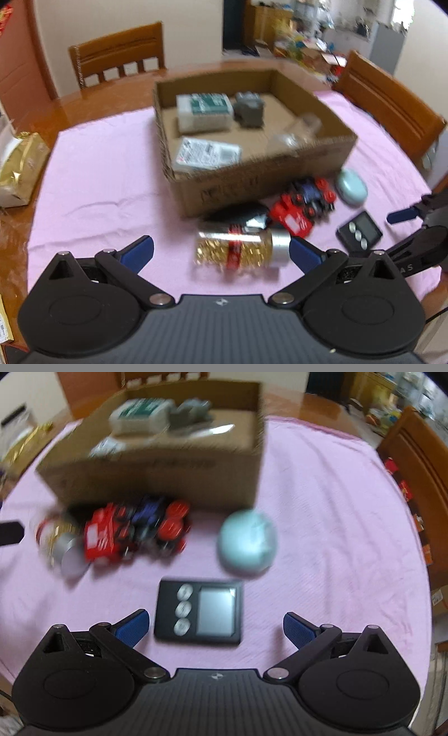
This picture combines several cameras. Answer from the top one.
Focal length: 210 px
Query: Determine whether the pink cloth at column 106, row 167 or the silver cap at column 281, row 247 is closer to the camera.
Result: the silver cap
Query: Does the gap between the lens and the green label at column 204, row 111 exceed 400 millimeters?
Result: no
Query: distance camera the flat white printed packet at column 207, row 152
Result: 271 millimeters
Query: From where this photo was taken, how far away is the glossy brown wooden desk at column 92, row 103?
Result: 420 millimeters
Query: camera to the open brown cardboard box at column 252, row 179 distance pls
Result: 217 millimeters
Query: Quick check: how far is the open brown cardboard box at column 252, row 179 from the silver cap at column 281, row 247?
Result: 77 millimeters
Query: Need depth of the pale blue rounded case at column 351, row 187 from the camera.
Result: 253 millimeters
